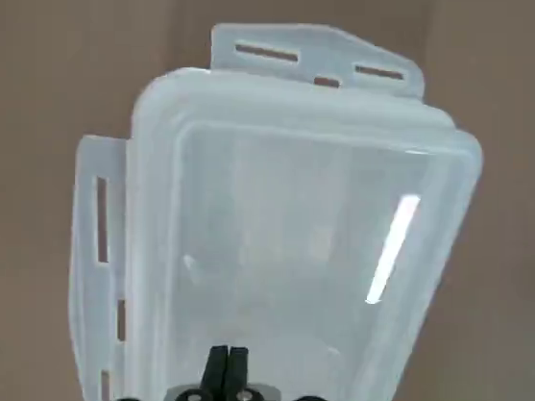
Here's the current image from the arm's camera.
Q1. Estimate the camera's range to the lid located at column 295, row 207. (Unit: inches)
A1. approx. 10.0 in

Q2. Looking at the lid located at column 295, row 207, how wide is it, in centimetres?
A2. approx. 27.3 cm

